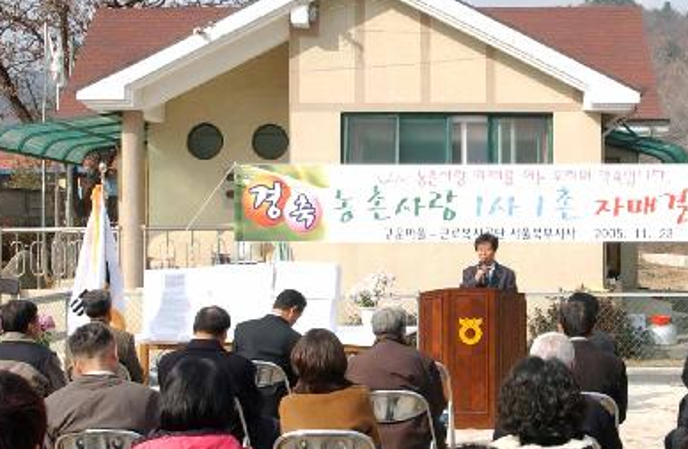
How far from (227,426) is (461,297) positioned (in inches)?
186

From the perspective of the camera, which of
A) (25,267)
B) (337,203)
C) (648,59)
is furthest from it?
(25,267)

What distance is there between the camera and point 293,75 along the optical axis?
52.8ft

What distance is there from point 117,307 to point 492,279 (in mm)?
3321

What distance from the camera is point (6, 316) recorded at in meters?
7.50

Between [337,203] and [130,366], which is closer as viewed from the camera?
[130,366]

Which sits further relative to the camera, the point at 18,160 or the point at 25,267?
the point at 18,160

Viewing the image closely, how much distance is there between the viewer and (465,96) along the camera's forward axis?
51.8 feet

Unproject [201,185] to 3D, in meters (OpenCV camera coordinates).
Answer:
(-2.00, -0.55, 18.07)

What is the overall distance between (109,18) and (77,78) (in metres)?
3.14

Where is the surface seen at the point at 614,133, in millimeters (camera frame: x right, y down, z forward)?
(4313, -1451, 19806)

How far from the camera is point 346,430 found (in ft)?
18.0

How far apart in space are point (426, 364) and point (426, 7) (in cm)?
968

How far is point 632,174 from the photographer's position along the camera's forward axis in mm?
12451

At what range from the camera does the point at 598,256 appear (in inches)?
610

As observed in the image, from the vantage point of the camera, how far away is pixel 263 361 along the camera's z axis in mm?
7862

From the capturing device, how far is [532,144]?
52.3 feet

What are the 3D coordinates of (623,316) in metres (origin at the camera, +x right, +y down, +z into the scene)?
(3.13, 1.03, 13.84)

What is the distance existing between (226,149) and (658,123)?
6.50 meters

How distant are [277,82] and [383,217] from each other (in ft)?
18.1

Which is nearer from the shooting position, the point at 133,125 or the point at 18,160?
the point at 133,125

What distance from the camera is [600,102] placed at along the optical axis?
15.3m

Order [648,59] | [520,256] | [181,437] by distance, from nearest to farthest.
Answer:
[181,437]
[520,256]
[648,59]
